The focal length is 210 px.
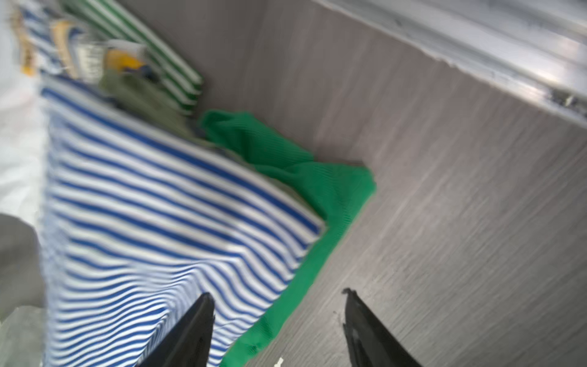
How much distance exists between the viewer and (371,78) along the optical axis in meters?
0.130

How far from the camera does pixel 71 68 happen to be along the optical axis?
162mm

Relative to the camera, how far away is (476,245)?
13.0cm

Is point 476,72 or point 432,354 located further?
point 432,354

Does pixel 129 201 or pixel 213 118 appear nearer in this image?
pixel 129 201

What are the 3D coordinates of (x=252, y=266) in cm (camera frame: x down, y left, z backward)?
(5.1, 2.3, -13.5)

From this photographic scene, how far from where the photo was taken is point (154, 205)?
0.116m

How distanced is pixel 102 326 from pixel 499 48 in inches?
11.79

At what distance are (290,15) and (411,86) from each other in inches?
3.54

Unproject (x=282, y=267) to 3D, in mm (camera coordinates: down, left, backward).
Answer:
(51, 3, -133)

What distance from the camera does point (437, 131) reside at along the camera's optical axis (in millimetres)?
124

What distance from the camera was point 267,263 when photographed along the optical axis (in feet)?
0.437

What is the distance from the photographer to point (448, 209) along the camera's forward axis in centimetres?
13.0

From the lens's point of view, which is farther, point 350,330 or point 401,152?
point 401,152

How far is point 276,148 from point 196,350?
12.0 cm

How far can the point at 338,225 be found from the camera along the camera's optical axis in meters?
0.152

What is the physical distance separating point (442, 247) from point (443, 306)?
4.4cm
